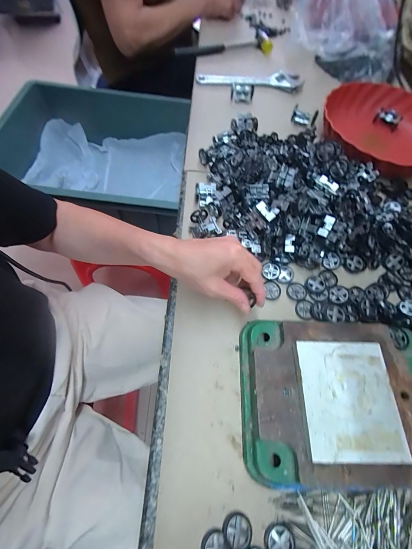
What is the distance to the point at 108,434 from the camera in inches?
17.95

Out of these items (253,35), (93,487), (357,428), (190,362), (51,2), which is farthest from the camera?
(51,2)

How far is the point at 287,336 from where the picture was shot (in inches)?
11.30

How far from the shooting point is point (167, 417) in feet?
0.92

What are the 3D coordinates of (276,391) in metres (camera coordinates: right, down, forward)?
(0.072, 0.121, 0.262)

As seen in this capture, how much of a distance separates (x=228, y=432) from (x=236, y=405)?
0.092 ft

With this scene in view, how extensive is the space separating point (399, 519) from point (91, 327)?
45.1cm

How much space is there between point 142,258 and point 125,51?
634 mm

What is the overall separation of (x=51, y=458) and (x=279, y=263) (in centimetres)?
43.2

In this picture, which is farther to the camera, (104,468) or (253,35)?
(253,35)

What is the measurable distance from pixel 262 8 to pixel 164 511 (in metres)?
1.17

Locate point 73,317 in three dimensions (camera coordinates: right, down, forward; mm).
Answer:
(-226, 73, 434)

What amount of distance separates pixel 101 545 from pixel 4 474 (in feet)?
0.59

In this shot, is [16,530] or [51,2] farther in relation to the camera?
[51,2]

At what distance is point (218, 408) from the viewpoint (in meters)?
0.29

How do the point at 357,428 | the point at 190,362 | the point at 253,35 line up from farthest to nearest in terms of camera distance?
the point at 253,35, the point at 190,362, the point at 357,428

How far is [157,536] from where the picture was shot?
23.7 cm

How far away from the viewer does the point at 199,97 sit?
1.905 feet

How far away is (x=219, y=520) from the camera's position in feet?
0.80

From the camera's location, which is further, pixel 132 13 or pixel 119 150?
pixel 119 150

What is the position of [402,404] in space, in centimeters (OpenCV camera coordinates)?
(20.3, 13.4, 26.4)

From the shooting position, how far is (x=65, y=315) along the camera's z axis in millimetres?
427

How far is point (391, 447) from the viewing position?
0.23 metres
